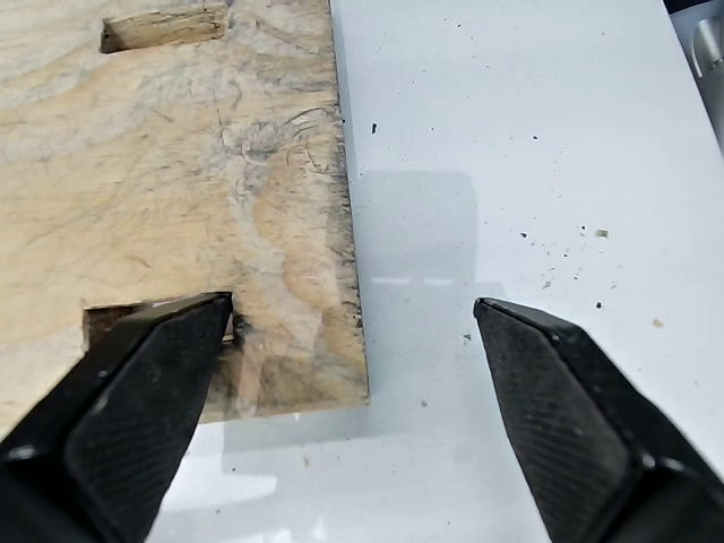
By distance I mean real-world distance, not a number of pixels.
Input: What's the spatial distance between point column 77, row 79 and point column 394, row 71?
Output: About 10.8 cm
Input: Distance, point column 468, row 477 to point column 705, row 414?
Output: About 7.8 cm
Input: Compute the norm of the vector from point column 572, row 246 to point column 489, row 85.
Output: About 6.9 cm
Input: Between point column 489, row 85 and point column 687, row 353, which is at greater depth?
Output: Point column 489, row 85
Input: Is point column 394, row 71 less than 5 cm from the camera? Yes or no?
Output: No
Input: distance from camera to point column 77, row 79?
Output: About 10.8 cm
